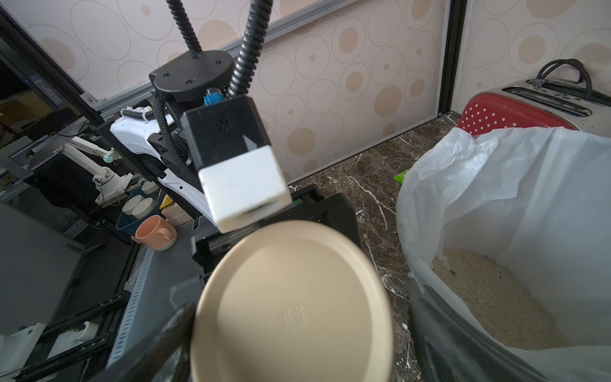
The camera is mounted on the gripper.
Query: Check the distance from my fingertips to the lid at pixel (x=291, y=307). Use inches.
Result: 0.6 in.
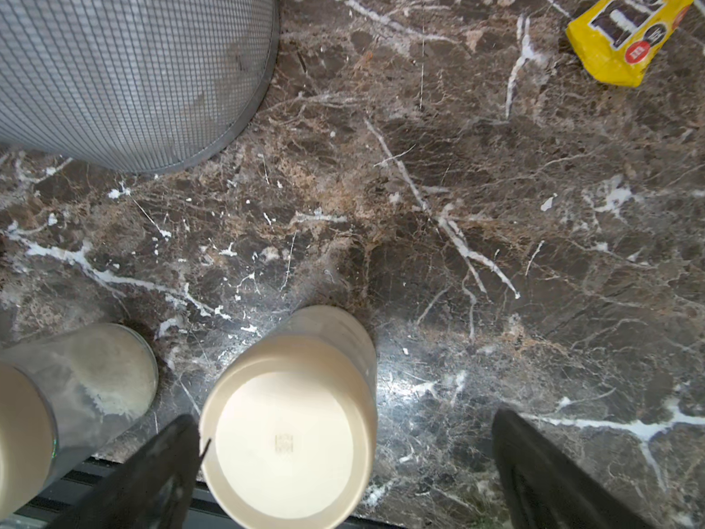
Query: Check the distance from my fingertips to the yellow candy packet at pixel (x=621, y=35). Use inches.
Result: 11.3 in.
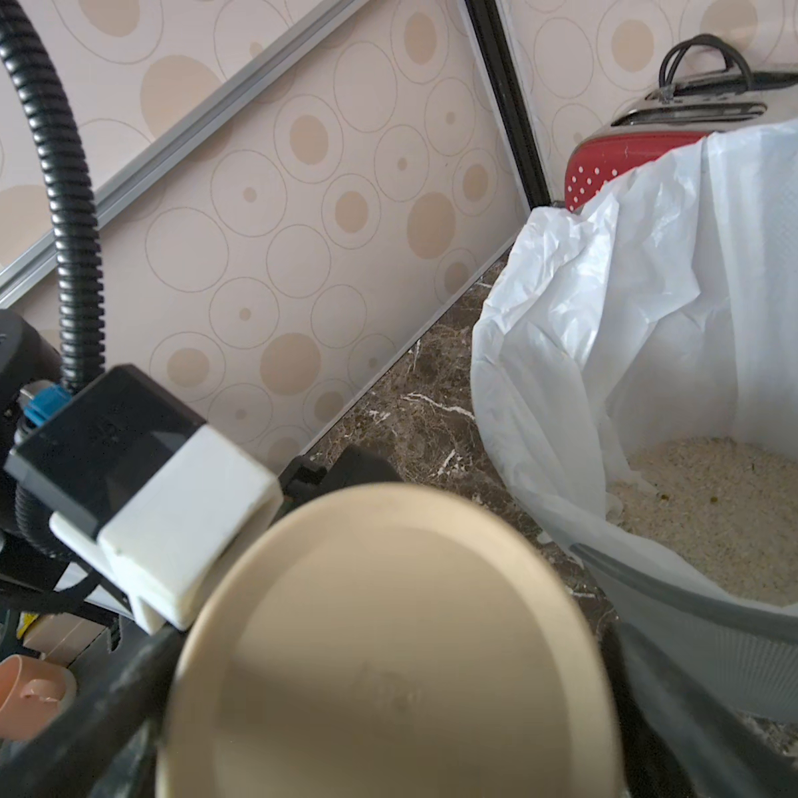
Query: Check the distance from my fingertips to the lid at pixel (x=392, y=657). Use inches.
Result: 0.7 in.
